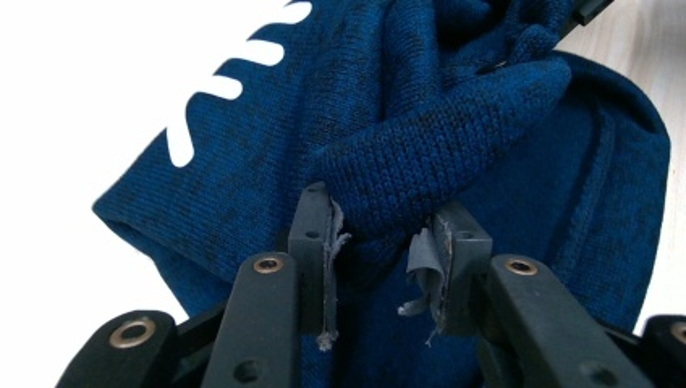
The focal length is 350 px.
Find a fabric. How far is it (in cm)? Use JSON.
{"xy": [499, 133], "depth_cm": 8.5}
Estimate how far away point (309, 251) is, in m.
0.077
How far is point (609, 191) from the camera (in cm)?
15.5
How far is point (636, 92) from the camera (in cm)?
17.8
